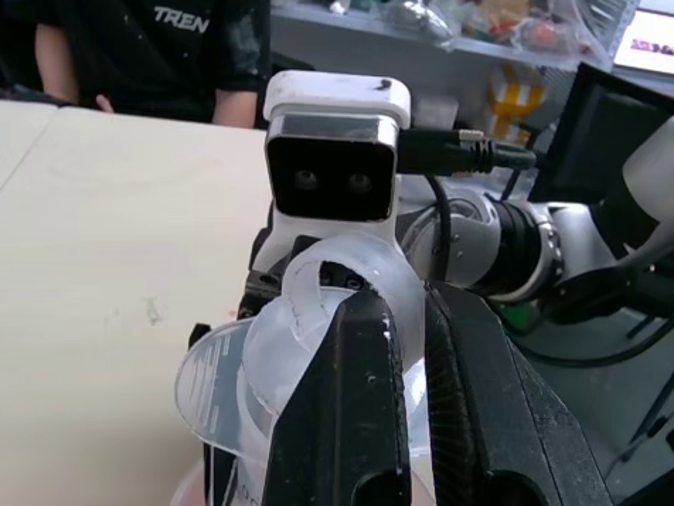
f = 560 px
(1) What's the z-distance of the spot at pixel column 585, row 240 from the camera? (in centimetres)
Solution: Around 33.9 centimetres.
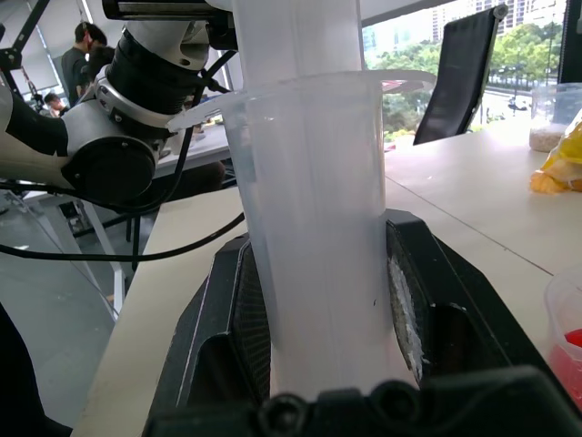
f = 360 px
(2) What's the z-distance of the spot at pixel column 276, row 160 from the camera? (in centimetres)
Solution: Around 7.3 centimetres.
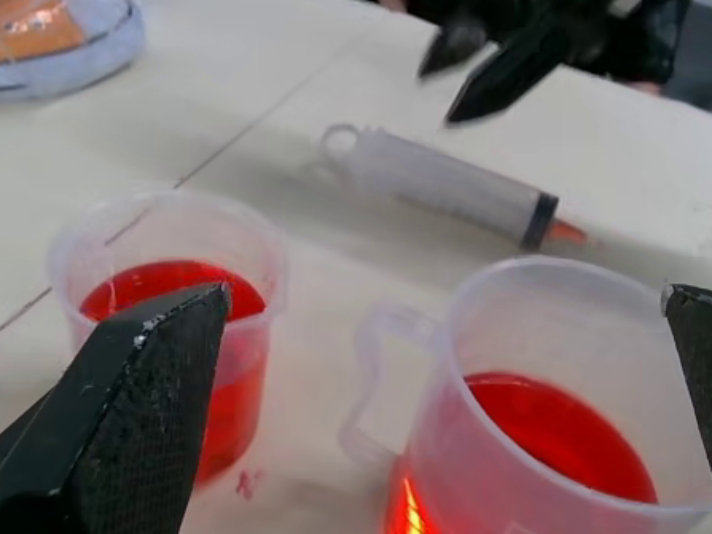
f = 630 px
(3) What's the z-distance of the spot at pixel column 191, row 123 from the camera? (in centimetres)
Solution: Around 42.9 centimetres.
